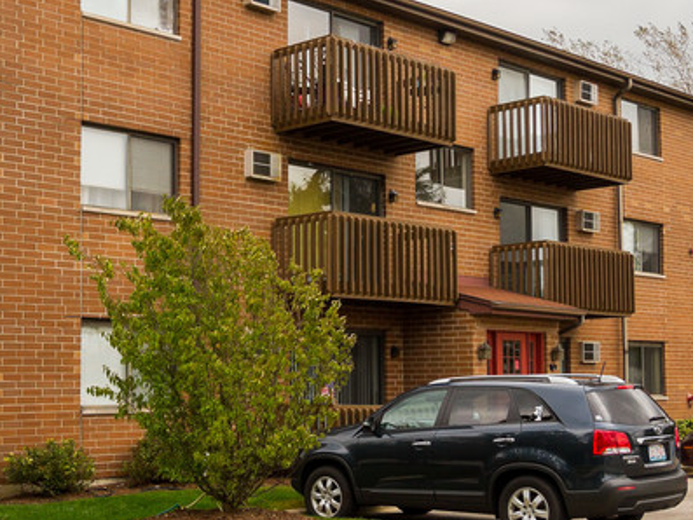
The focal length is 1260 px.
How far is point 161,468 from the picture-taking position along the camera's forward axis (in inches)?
446

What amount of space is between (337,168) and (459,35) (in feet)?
14.2

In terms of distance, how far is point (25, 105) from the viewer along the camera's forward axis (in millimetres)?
15801

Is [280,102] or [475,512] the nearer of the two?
[475,512]

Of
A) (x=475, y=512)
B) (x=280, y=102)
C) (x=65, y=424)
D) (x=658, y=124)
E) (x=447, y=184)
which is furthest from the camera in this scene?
(x=658, y=124)

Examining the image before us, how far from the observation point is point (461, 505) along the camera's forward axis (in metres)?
12.3

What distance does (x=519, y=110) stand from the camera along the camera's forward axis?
2341 centimetres

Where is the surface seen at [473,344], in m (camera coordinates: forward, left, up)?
(20.68, -2.05, -1.37)

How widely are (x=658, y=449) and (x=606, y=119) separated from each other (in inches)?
511

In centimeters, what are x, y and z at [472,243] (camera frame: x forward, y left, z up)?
(2289, -224, 30)

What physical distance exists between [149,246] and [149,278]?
288mm

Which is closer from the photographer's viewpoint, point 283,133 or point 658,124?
point 283,133

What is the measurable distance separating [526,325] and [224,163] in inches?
264

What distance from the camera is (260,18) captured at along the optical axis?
1935cm

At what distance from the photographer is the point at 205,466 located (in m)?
11.0

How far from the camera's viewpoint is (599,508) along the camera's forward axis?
11587mm

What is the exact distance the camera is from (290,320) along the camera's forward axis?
1151 centimetres

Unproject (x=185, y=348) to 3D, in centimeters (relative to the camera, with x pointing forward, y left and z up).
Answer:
(1077, 139, -76)

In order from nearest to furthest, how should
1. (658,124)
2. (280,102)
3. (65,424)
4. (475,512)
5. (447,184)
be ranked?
(475,512)
(65,424)
(280,102)
(447,184)
(658,124)

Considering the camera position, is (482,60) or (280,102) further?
(482,60)

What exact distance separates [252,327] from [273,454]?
3.73 feet

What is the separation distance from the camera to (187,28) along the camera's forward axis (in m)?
18.1

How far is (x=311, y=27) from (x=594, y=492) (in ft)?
36.0
